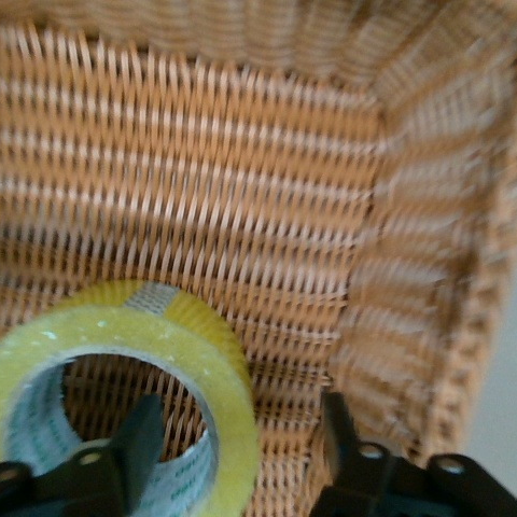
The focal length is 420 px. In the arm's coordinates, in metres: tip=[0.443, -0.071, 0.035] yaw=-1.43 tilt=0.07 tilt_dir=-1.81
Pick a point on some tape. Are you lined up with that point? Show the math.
Tape: at (11, 417)
Spot straight below the gripper: (241, 411)
Gap right in the image ~ -0.084 m
Gap up in the image ~ 0.004 m
Image right, in the arm's axes = (cos(yaw), sin(yaw)) = (cos(-1.43), sin(-1.43)) = (0.140, -0.990)
Image up, in the arm's axes = (-sin(yaw), cos(yaw)) = (0.990, 0.140)
Move = gap right * image right + gap up * image up = -0.084 * (0.140, -0.990) + 0.004 * (0.990, 0.140) = (-0.008, 0.084) m
New position = tip + move = (0.443, -0.071) + (-0.008, 0.084) = (0.435, 0.013) m
Distance to move = sqrt((-0.008)**2 + 0.084**2) = 0.084 m
Lined up (within 0.02 m)? 0.084 >= 0.02, so no
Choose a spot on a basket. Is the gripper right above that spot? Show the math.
Basket: at (322, 166)
Spot straight below the gripper: (241, 411)
Gap right in the image ~ 0.040 m
Gap up in the image ~ 0.096 m
Image right, in the arm's axes = (cos(yaw), sin(yaw)) = (cos(-1.43), sin(-1.43)) = (0.140, -0.990)
Image up, in the arm's axes = (-sin(yaw), cos(yaw)) = (0.990, 0.140)
Move = gap right * image right + gap up * image up = 0.040 * (0.140, -0.990) + 0.096 * (0.990, 0.140) = (0.101, -0.026) m
New position = tip + move = (0.443, -0.071) + (0.101, -0.026) = (0.544, -0.097) m
Distance to move = sqrt(0.101**2 + (-0.026)**2) = 0.104 m
Lined up (within 0.02 m)? 0.104 >= 0.02, so no
